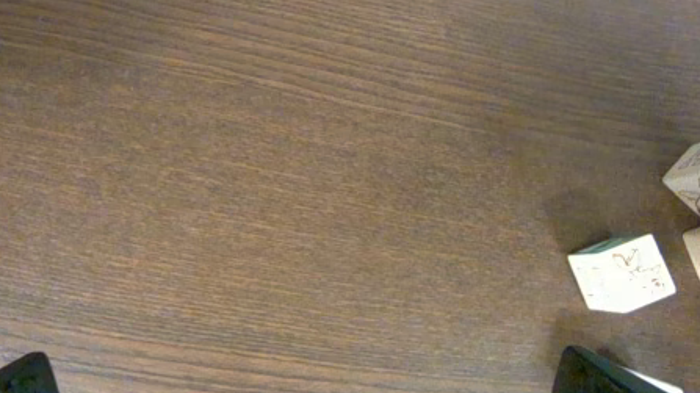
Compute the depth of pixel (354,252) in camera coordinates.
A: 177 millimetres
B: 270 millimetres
B
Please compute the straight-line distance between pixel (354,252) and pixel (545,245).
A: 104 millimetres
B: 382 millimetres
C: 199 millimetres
A
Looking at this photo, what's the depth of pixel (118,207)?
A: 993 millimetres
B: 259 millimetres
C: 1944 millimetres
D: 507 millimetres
B
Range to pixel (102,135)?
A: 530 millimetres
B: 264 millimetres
B
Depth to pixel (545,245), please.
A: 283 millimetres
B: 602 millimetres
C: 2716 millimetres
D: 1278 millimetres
A
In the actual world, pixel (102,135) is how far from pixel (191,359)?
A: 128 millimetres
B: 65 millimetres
A
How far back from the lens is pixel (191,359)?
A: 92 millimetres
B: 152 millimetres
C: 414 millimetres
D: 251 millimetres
D
